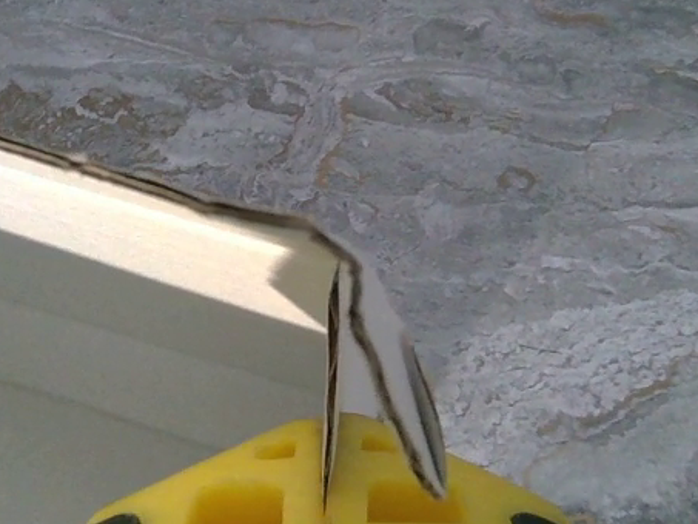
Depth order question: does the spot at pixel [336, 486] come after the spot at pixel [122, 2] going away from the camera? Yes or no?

no

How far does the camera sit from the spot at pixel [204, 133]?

approximately 24.6 centimetres

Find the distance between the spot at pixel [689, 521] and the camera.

approximately 19.0 centimetres

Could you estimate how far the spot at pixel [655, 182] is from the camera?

approximately 23.6 centimetres

